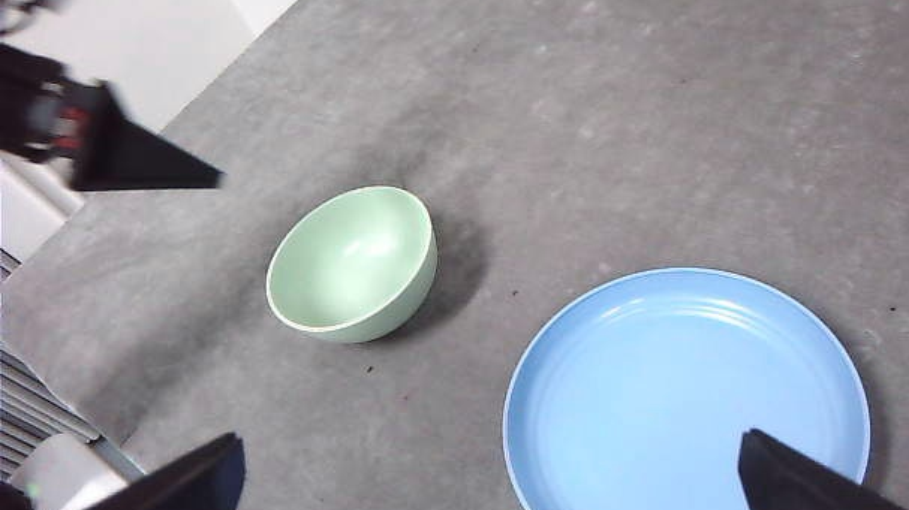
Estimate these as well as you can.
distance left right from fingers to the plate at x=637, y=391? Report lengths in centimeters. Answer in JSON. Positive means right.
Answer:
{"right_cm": 9.0}
